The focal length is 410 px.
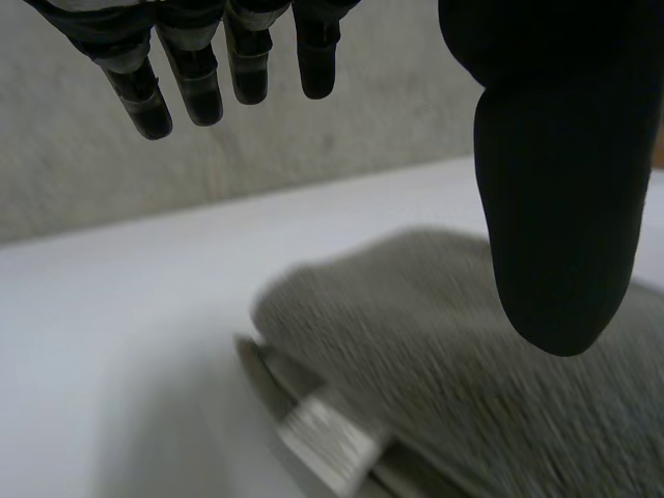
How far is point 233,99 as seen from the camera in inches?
24.34

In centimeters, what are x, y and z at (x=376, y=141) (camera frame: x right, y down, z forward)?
(8.0, -20.7, 75.9)

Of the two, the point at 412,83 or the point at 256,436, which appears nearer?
the point at 256,436

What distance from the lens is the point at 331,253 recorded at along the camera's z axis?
0.53 meters

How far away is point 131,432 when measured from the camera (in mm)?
288

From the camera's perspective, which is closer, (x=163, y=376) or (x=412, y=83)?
(x=163, y=376)

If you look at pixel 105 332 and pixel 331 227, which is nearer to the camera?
pixel 105 332

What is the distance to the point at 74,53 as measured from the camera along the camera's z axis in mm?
512

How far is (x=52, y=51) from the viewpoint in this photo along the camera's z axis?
500mm

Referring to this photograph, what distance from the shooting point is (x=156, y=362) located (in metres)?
0.35

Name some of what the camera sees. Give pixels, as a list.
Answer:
- small white label [327, 441]

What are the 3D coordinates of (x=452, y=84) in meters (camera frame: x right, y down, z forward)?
(0.237, -0.333, 0.802)

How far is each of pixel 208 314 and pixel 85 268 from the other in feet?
0.62

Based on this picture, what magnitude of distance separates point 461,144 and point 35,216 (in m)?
0.77

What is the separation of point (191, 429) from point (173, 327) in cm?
12.1

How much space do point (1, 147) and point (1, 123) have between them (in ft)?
0.10

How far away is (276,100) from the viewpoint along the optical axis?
0.65 m

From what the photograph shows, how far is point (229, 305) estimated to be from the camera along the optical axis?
0.42m
